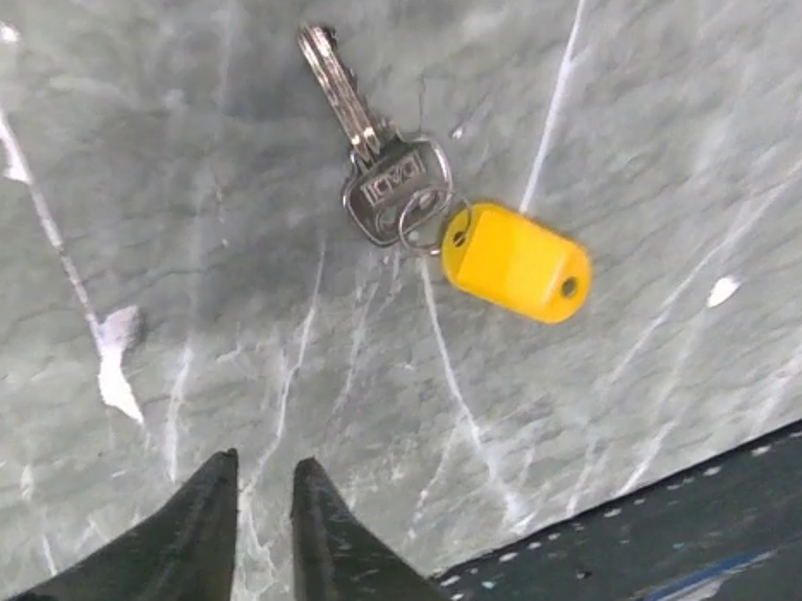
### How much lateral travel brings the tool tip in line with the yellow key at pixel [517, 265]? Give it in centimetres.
Right by 6.1 cm

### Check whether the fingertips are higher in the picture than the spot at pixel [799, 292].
No

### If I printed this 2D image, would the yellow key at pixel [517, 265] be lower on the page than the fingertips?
No

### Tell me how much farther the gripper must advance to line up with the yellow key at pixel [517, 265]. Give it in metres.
0.059 m

